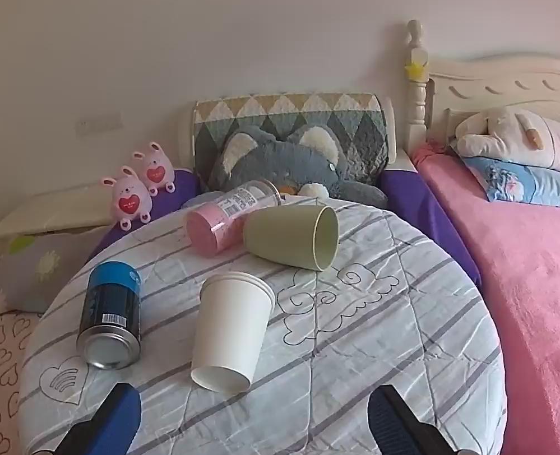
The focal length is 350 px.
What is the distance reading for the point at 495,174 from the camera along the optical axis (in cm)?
95.3

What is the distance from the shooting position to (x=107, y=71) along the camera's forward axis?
4.198 feet

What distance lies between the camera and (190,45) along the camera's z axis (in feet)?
4.010

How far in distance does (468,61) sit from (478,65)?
4.2 cm

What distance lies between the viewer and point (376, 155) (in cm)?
113.4

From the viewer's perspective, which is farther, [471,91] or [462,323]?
[471,91]

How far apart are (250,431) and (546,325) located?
1.970 ft

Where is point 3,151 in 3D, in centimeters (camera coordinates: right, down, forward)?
(-152.7, -53.4, 147.7)

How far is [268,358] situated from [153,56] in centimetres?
135.9

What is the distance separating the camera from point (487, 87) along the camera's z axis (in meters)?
1.112

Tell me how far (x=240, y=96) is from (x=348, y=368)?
1224mm

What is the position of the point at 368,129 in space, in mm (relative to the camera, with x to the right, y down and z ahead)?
(301, -345, 1136)

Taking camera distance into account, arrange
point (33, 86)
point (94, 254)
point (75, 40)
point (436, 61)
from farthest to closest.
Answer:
point (33, 86) > point (75, 40) > point (436, 61) > point (94, 254)

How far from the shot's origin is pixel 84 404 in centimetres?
26.1

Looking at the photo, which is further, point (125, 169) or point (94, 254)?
point (125, 169)

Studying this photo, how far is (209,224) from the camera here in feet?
1.438

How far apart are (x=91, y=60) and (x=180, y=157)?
689mm

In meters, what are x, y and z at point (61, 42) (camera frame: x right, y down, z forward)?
(-0.946, -0.924, 1.197)

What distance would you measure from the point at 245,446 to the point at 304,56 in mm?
1294

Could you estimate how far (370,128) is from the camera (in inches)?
44.74

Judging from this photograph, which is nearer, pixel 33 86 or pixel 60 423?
pixel 60 423

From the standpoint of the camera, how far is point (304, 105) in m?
1.177

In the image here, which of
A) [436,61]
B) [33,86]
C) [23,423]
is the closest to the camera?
[23,423]
